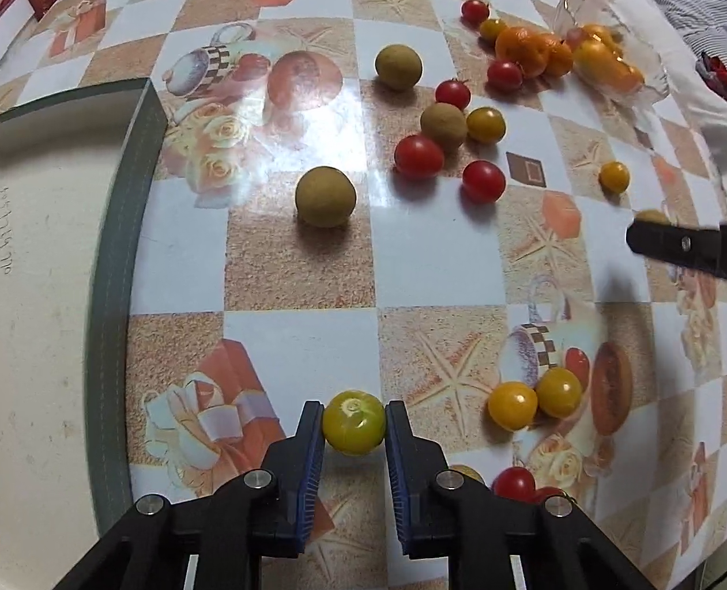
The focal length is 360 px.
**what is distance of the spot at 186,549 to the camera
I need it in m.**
0.06 metres, roughly.

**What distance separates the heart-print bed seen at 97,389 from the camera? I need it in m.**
No heart-print bed in view, so I can't say.

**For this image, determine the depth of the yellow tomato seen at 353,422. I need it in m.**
About 0.11 metres.

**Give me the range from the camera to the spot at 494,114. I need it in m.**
0.16 metres, roughly.

